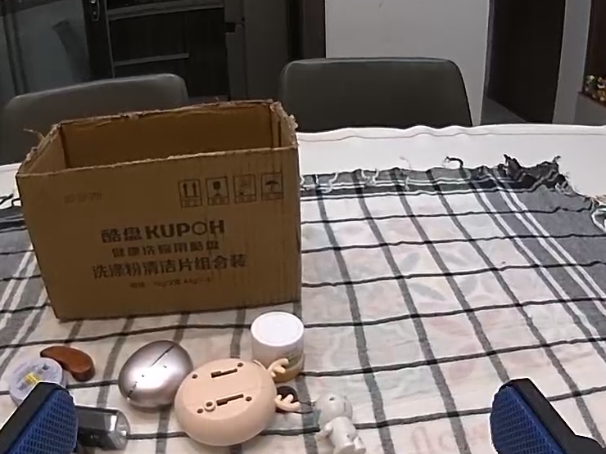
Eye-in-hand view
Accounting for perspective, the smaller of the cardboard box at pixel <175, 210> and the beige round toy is the beige round toy.
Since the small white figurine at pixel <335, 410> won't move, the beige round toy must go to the right in the image to meet it.
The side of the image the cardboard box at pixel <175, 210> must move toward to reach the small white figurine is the right.
